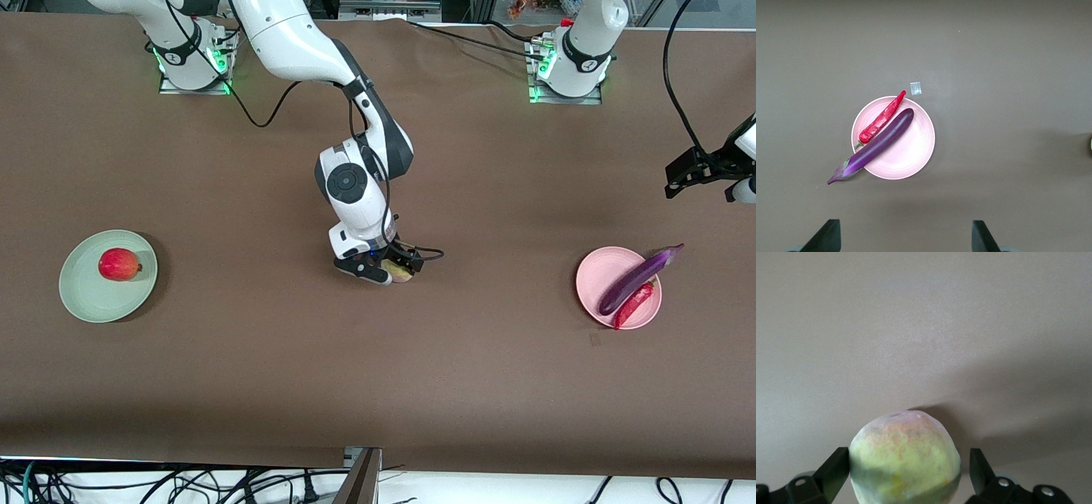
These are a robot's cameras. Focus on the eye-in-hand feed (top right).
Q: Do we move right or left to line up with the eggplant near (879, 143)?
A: Left.
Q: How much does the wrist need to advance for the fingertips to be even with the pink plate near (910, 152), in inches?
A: That'd be 15.0 inches.
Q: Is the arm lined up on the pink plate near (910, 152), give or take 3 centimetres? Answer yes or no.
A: Yes.
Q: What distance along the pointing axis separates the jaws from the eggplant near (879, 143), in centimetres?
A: Still 33.5 centimetres.
